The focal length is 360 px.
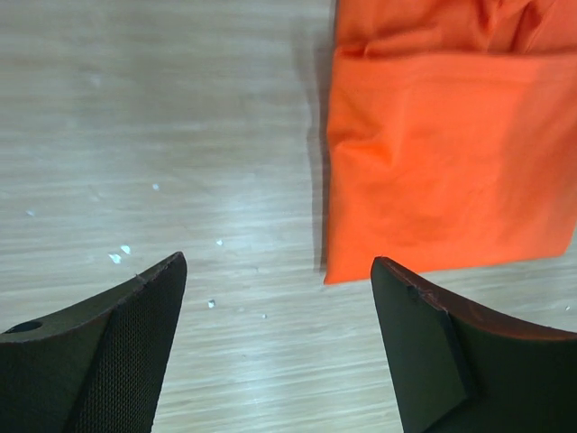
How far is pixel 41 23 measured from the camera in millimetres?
195

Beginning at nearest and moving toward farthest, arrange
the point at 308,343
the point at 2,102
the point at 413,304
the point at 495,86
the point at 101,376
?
the point at 101,376 → the point at 413,304 → the point at 2,102 → the point at 495,86 → the point at 308,343

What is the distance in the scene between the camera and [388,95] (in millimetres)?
222

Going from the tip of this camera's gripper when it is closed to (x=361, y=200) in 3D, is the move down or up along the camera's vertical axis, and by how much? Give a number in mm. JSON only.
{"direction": "up", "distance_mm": 30}

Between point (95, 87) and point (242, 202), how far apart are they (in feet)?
0.378

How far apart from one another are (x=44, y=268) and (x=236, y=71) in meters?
0.188

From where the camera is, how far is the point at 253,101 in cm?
23.1

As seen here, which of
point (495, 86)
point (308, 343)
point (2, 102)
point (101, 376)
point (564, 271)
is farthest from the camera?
point (564, 271)

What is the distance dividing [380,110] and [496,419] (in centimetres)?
19.2

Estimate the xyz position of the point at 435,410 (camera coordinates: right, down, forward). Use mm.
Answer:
(37, 49, 89)

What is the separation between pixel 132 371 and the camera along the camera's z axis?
0.096 m

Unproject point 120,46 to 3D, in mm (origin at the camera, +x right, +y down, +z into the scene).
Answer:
(-99, -101, 206)

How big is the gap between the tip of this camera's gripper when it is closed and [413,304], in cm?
6.2

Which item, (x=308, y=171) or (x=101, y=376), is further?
(x=308, y=171)

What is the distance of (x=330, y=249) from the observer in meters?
0.258

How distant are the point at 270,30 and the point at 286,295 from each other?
19.4 centimetres

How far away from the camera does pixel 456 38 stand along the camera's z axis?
22.5 cm

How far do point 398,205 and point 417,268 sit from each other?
5.5 cm

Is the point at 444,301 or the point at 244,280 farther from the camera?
the point at 244,280

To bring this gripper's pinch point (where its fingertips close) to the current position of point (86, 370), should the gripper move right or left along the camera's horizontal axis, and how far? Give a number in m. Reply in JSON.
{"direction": "left", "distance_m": 0.039}

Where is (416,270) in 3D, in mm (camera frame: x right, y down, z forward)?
(97, 40, 271)

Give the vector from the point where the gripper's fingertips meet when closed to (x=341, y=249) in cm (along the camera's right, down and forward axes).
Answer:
(4.1, 0.4, 10.6)

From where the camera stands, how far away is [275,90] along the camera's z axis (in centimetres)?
23.2

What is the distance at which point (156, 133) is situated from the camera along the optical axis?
0.227 m

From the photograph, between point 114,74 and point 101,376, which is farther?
point 114,74

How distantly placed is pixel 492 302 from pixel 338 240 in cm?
19.5

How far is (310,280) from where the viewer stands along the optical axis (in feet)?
0.949
